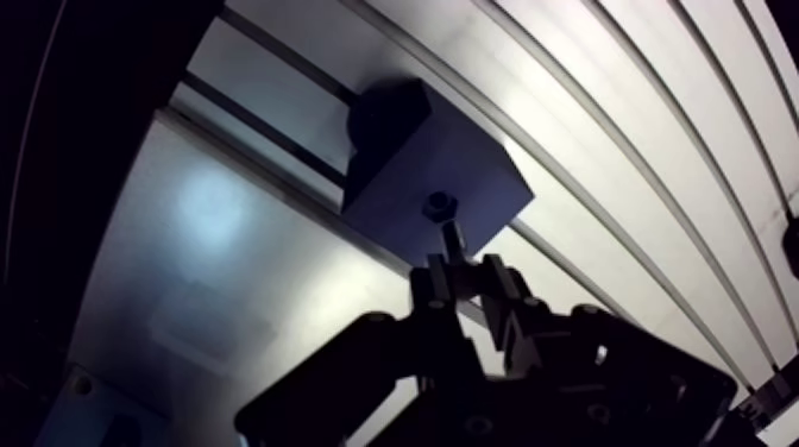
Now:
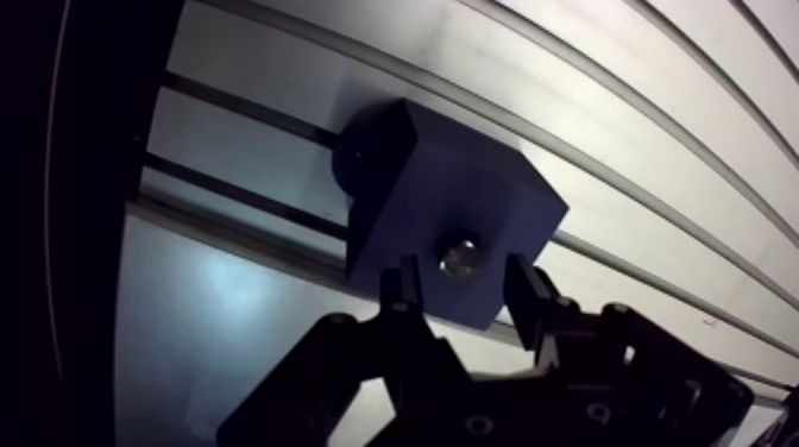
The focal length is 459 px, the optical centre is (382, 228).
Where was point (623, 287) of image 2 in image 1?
[564, 285]
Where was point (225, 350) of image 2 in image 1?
[206, 261]
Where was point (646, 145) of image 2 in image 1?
[609, 168]
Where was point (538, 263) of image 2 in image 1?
[493, 243]
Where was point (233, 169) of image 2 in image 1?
[259, 102]
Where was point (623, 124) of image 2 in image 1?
[594, 145]
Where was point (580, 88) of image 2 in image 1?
[565, 107]
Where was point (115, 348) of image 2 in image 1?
[103, 242]
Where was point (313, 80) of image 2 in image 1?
[348, 44]
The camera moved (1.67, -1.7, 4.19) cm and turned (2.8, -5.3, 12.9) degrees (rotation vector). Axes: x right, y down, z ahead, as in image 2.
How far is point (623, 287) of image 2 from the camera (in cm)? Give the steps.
Match in image 1: (564, 285)
Lens distortion: too large to triangulate
Depth ≈ 29.9 cm
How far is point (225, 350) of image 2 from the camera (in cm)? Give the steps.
Match in image 1: (206, 261)
Lens distortion: too large to triangulate
Depth ≈ 29.5 cm
